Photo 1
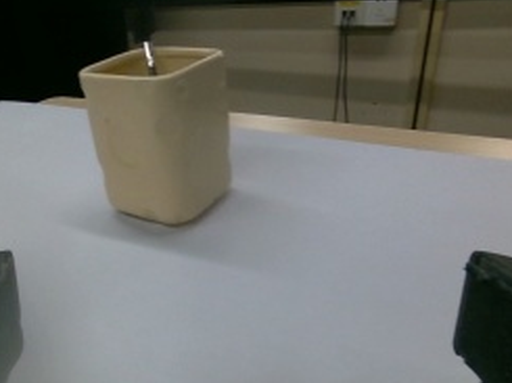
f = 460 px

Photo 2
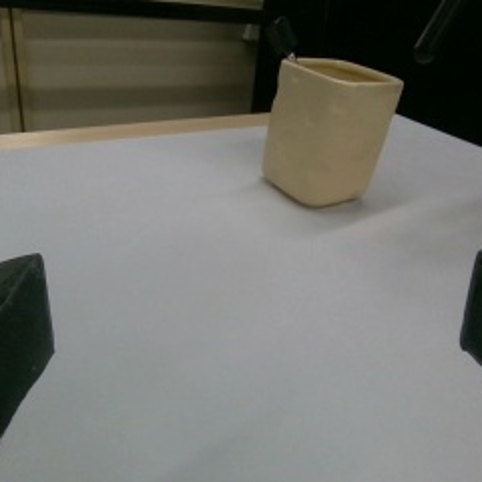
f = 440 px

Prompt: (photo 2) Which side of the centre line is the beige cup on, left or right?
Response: right

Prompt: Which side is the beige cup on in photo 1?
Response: left

